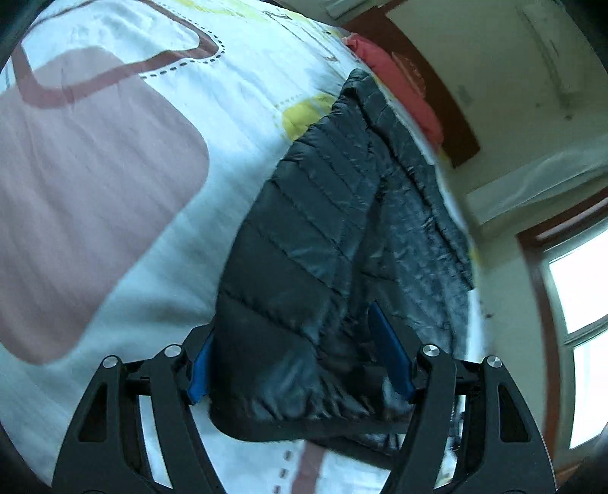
**In this picture, how far from the camera is the headboard in inches? Just the number. Answer 'skip' if you can't see it.**
54.5

**Can you see the bedspread? Reply YES or NO.**
YES

